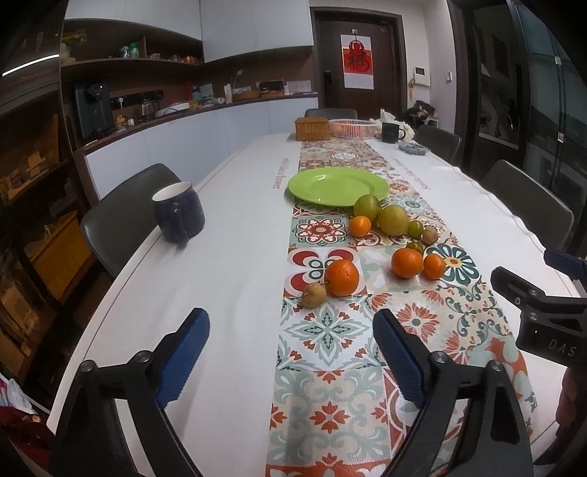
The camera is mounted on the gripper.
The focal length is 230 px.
What's the distance from my viewpoint to the dark blue mug seen at x=179, y=212, in cm? Round it. Answer: 34 centimetres.
Distance of the empty green plate seen at x=338, y=186 relative to the black mug seen at x=391, y=132, in cm? Round it. Answer: 67 centimetres.
Depth comparison between the patterned table runner seen at x=330, y=330 and the pink basket seen at x=353, y=127: which is farther? Answer: The pink basket.
depth from camera for the wicker box seen at x=312, y=127
Report lengths in cm. Round it. Answer: 94 centimetres.
